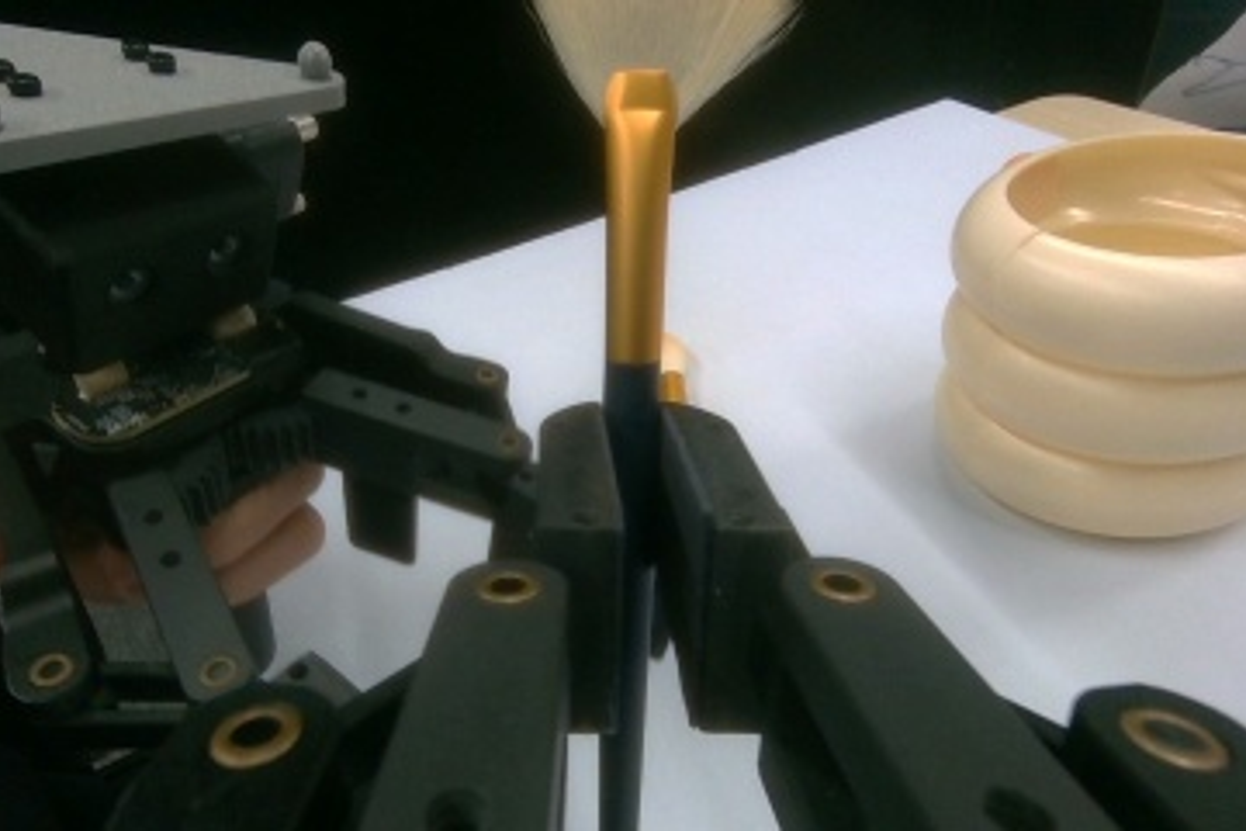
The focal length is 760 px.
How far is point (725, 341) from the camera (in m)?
0.366
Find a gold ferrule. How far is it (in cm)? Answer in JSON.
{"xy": [638, 91], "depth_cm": 8.2}
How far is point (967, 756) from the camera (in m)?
0.048
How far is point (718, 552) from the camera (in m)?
0.072
